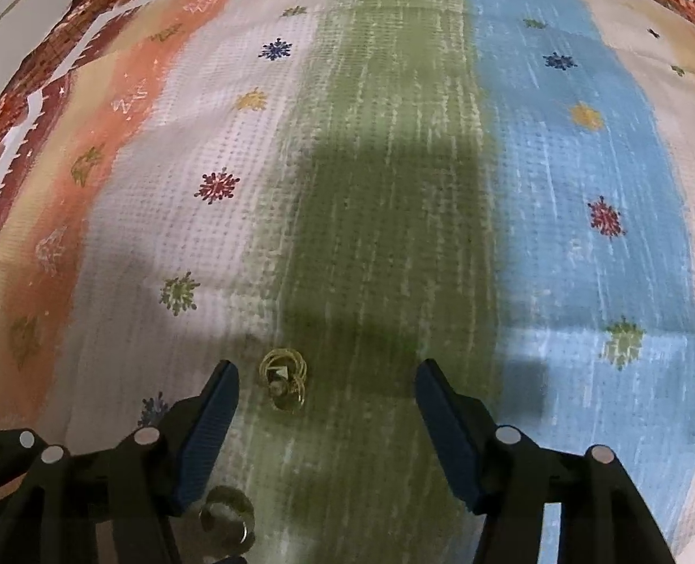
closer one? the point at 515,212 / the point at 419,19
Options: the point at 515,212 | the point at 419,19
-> the point at 515,212
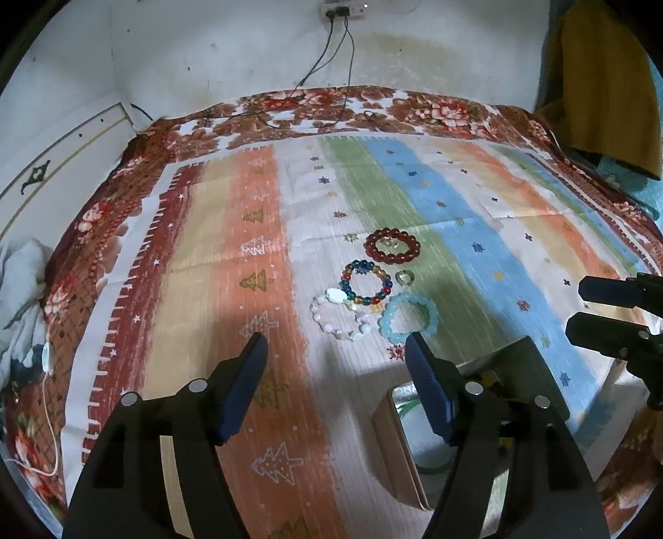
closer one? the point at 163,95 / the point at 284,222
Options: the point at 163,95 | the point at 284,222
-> the point at 284,222
